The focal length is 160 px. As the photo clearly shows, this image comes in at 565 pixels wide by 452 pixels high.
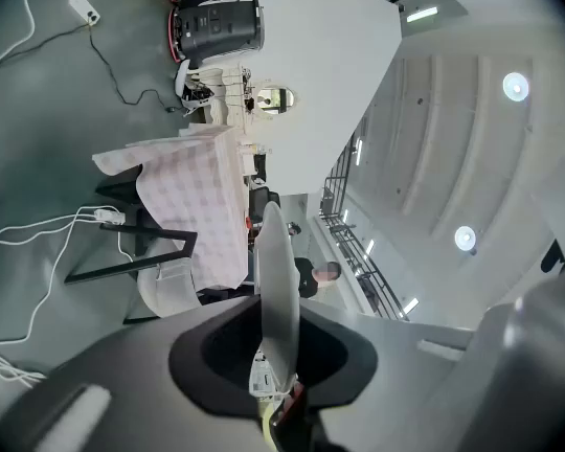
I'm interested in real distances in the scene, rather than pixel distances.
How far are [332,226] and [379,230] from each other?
7.627 feet

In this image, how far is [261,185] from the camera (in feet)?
7.571

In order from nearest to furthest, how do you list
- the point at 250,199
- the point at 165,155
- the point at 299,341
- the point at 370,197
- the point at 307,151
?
the point at 299,341 < the point at 165,155 < the point at 250,199 < the point at 307,151 < the point at 370,197

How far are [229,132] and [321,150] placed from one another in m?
2.309

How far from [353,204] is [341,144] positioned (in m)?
5.348

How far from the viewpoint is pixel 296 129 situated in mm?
2277

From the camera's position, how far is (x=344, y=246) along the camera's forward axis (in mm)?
4867

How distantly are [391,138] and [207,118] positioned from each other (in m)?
6.221

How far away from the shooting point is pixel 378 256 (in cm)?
615.6

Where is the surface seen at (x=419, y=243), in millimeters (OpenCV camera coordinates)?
(4532, 598, 4391)

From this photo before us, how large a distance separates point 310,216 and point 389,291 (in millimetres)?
3312

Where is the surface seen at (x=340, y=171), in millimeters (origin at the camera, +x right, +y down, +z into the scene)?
(1883, -1758, 4811)

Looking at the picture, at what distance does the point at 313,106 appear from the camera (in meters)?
2.079

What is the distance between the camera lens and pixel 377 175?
5882mm

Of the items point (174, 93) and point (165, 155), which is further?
point (174, 93)

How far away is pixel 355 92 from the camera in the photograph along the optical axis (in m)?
2.009

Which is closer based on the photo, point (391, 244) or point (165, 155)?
point (165, 155)

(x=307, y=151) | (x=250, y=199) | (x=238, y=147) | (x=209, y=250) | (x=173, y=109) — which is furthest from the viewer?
(x=307, y=151)

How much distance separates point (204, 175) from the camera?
458 millimetres

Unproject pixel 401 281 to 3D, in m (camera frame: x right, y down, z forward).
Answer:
(4.442, 2.103, 5.050)

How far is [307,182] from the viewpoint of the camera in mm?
2954

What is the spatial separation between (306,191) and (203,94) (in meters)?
2.344

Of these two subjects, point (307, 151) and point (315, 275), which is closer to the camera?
point (315, 275)
